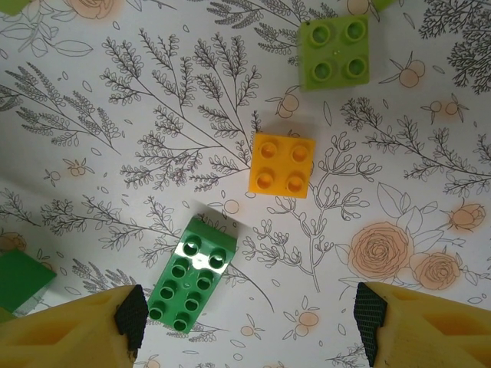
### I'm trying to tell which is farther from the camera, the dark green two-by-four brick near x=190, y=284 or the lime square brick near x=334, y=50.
Seen from the camera, of the dark green two-by-four brick near x=190, y=284 and the lime square brick near x=334, y=50 the further one is the dark green two-by-four brick.

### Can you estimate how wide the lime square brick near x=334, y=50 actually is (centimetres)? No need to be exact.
To grasp the lime square brick near x=334, y=50, the gripper must open about 3 centimeters.

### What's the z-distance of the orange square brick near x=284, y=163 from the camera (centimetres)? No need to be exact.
The orange square brick near x=284, y=163 lies at roughly 16 centimeters from the camera.

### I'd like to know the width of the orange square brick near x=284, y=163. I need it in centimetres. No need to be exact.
The width across the orange square brick near x=284, y=163 works out to 3 centimeters.

